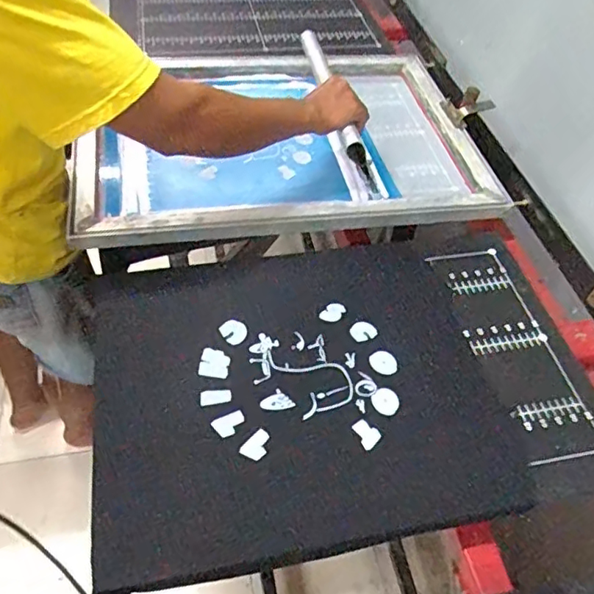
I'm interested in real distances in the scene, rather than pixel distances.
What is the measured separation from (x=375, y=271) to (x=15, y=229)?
50.3cm

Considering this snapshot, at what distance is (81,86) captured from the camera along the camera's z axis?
1.981 ft

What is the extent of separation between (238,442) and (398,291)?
1.031ft

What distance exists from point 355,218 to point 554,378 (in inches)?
14.24

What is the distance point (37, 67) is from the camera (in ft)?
1.85

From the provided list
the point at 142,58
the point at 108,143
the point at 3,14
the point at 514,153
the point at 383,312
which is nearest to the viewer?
the point at 3,14

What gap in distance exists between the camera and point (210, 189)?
0.91 m

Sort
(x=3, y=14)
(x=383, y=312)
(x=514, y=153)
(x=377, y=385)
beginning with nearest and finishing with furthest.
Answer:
(x=3, y=14), (x=377, y=385), (x=383, y=312), (x=514, y=153)

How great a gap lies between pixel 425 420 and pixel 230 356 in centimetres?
24.8

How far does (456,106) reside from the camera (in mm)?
1061

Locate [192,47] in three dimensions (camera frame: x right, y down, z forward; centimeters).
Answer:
(-23.2, -55.3, 124.0)

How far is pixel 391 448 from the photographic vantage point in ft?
2.07

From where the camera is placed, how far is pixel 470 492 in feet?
1.95

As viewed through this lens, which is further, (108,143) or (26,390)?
(26,390)

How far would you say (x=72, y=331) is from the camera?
928mm

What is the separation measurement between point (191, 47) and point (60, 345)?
28.38 inches

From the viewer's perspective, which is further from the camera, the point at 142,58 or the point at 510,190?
the point at 510,190

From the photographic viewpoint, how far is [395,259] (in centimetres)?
83.5

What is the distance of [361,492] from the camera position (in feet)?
1.97

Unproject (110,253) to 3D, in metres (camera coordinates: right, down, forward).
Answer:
(-0.271, -0.064, 0.813)

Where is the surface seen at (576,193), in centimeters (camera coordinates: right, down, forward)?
(53.2, -19.7, 106.4)

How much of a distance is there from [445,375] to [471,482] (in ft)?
0.46
